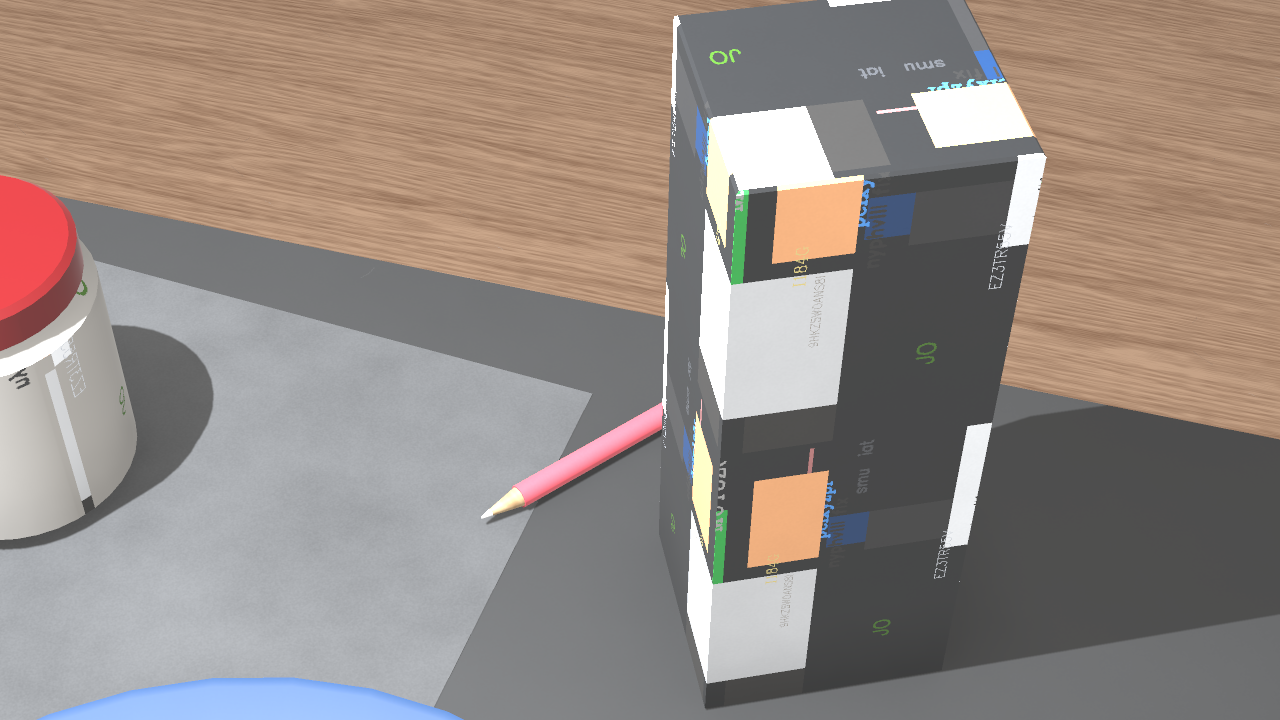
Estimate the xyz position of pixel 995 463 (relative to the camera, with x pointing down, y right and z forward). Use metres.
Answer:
(0.034, 0.116, 0.662)

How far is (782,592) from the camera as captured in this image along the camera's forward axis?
1.838ft

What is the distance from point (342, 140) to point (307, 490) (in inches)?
49.70

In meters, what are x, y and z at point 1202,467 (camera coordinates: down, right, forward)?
(0.035, 0.184, 0.662)

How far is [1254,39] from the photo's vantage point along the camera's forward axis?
2.001m

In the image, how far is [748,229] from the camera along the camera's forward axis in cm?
45.8

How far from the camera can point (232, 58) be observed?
1.961 meters

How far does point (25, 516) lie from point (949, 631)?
0.928 ft

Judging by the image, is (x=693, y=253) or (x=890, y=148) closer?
(x=890, y=148)

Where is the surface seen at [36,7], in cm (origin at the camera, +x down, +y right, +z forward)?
(-35.1, -60.1, 201.4)

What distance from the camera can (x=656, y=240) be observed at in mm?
1788

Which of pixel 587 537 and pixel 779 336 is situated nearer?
pixel 779 336

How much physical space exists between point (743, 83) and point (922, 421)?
0.103 m

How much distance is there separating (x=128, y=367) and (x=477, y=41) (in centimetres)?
133.4

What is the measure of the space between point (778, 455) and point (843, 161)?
0.092 m

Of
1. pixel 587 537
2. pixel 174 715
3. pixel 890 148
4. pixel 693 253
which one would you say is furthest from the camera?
pixel 587 537

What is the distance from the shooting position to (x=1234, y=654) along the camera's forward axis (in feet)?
2.003

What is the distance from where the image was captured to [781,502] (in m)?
0.531

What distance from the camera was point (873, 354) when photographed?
1.629ft

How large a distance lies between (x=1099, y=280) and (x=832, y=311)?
1.325 metres

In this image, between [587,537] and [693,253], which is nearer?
[693,253]

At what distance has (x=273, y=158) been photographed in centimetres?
185.8

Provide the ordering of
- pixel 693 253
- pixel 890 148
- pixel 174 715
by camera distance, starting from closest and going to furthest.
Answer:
1. pixel 890 148
2. pixel 693 253
3. pixel 174 715
